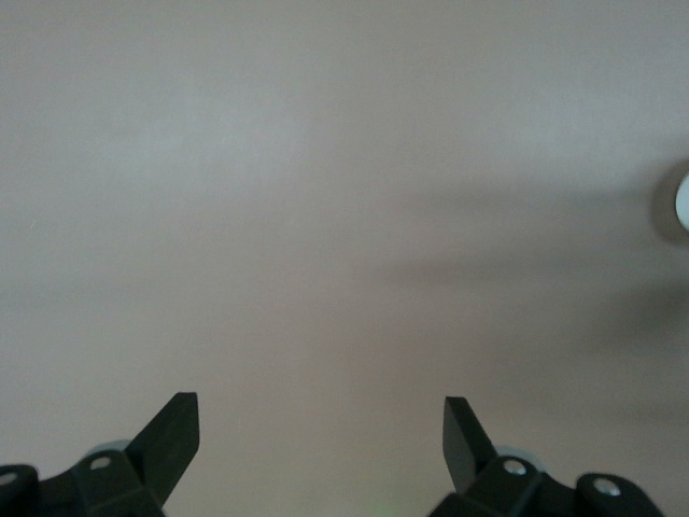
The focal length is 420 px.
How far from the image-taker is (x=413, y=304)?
575mm

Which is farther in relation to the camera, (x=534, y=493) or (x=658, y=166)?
(x=658, y=166)

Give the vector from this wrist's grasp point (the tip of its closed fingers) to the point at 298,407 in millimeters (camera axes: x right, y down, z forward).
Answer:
(-62, 149, 446)

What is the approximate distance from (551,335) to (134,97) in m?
0.639

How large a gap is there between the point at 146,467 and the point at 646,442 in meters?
0.737

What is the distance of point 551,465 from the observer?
2.049 ft

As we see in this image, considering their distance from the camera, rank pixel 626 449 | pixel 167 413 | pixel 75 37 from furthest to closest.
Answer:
pixel 626 449 → pixel 75 37 → pixel 167 413

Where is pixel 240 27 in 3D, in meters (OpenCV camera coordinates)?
(-0.130, -0.287, 0.504)

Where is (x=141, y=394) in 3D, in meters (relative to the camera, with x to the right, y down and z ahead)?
(-0.303, 0.193, 0.608)

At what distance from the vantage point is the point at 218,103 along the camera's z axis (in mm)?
523

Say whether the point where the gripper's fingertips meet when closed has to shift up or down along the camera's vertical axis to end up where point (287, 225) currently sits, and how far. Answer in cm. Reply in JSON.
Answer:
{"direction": "up", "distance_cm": 11.2}

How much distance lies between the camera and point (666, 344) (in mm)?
583

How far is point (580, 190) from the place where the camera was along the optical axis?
1.775 ft

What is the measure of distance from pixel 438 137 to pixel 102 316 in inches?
20.45

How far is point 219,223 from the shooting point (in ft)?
1.819

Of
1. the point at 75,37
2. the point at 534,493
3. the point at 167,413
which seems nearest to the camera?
the point at 534,493

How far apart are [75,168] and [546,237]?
62.7 centimetres

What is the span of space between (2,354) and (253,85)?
0.524m

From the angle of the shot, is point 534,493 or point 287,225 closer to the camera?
point 534,493

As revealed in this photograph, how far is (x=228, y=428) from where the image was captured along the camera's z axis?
618mm

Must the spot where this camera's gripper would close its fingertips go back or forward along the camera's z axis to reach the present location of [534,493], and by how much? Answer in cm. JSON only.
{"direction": "back", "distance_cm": 6.8}

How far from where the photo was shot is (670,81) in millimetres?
513

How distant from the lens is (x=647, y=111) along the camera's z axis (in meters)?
0.520

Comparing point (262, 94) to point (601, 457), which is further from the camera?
point (601, 457)

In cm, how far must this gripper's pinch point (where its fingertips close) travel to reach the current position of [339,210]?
40.7

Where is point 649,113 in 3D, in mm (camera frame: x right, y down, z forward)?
(380, -188, 521)

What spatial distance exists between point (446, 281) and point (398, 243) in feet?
0.274
